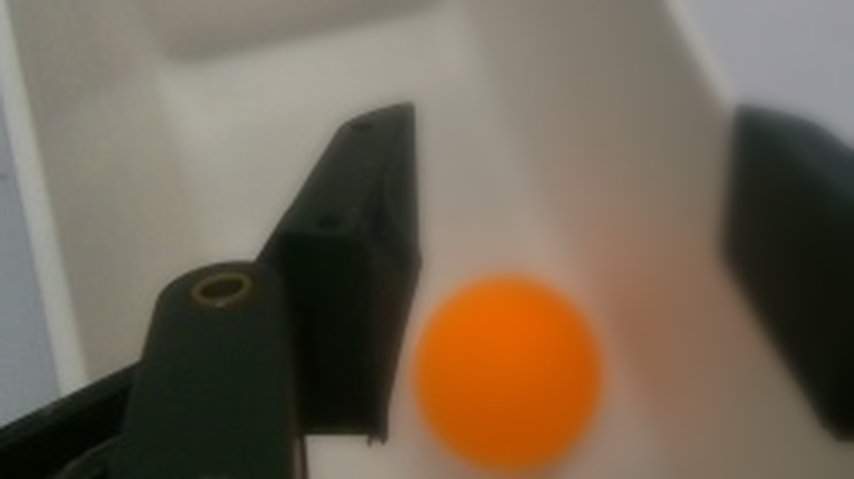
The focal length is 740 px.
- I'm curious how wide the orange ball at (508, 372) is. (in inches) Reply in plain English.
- Best guess: 1.7 inches.
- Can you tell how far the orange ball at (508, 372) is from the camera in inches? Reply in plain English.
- Roughly 6.8 inches.
